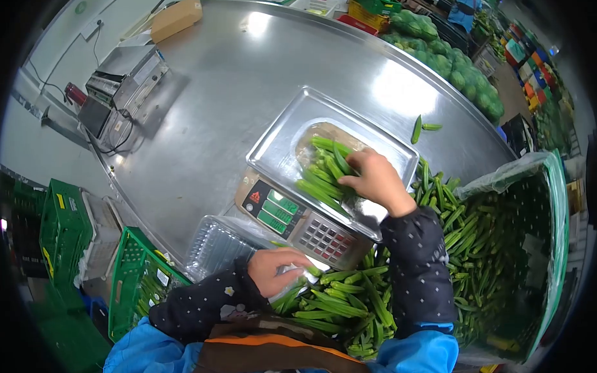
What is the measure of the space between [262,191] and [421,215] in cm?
32.7

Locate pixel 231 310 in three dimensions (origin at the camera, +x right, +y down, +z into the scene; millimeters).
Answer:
(-93, 172, 224)

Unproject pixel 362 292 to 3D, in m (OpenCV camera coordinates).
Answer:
(0.144, 0.242, 0.385)

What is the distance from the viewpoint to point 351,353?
1.280ft

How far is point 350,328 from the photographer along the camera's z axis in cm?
38.7

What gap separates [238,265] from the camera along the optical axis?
269 mm

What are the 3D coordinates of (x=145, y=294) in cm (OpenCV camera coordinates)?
(-58.3, 41.9, 49.9)

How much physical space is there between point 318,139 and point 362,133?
11.9 cm

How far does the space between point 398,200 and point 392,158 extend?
209 mm

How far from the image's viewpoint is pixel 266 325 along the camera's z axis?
0.318 m

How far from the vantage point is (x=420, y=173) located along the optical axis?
0.528 meters

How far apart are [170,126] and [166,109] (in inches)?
3.63

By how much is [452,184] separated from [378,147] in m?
0.350

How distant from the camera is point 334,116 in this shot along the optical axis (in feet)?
1.436

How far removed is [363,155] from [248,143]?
1.137ft

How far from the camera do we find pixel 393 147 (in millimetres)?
424

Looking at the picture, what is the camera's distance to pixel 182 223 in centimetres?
49.2

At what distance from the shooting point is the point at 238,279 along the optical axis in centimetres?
24.4
